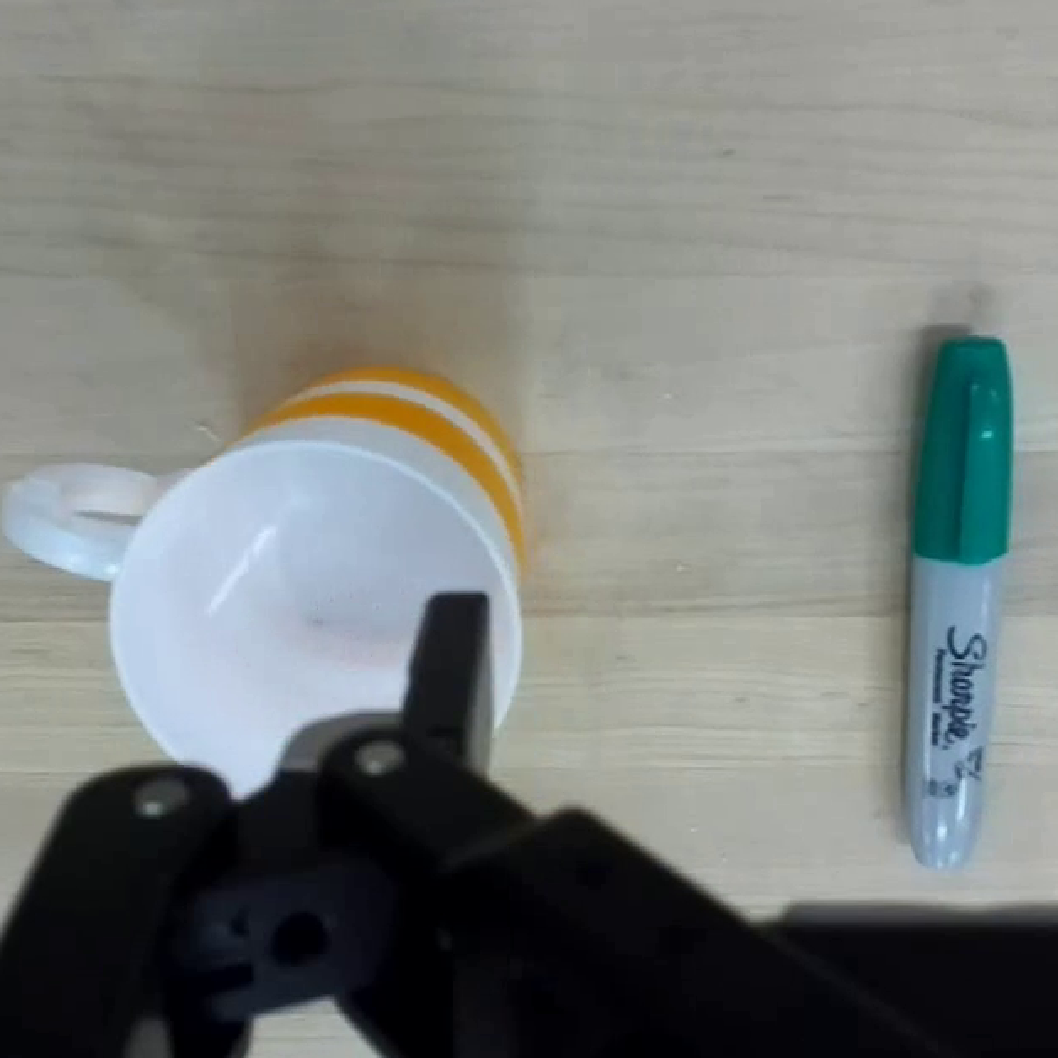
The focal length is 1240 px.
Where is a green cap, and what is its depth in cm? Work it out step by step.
Position in the image: (966, 447)
Endpoints: (959, 561), (968, 337)
Span in the image = sqrt((968 - 959)^2 + (561 - 337)^2) = 224 px
Actual span ≈ 5.2 cm
Depth = focal length * actual span / span in the image = 1240 * 5.2 / 224 = 28.8 cm
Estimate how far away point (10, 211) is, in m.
0.278
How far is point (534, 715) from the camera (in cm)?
32.0
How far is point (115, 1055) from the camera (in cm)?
8.0
